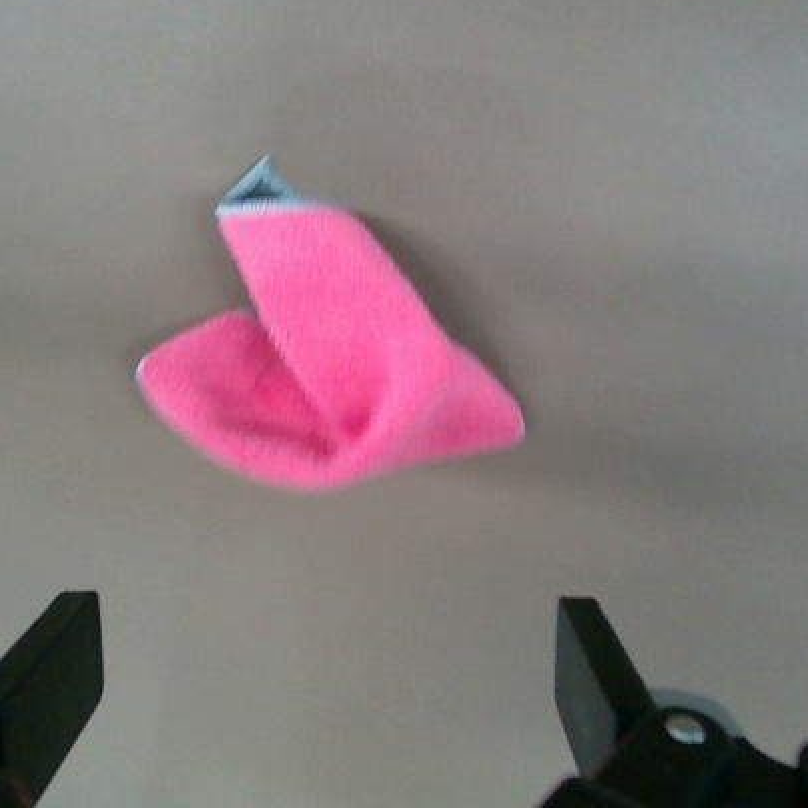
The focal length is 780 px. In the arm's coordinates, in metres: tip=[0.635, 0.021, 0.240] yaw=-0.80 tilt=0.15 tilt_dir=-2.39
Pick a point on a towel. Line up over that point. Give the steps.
Towel: pixel (331, 387)
Where the gripper would land: (360, 349)
Error right in the picture ≈ -0.013 m
Error up in the picture ≈ -0.019 m
Picture right, in the arm's axes = (cos(yaw), sin(yaw)) = (cos(-0.80), sin(-0.80)) = (0.697, -0.717)
Picture up, in the arm's axes = (-sin(yaw), cos(yaw)) = (0.717, 0.697)
Move = error right * picture right + error up * picture up = -0.013 * (0.697, -0.717) + (-0.019) * (0.717, 0.697) = (-0.023, -0.004) m
New position = tip + move = (0.635, 0.021) + (-0.023, -0.004) = (0.612, 0.017) m
Distance to move = sqrt((-0.023)^2 + (-0.004)^2) = 0.023 m
Already lined up (within 0.02 m)? 0.023 >= 0.02, so no
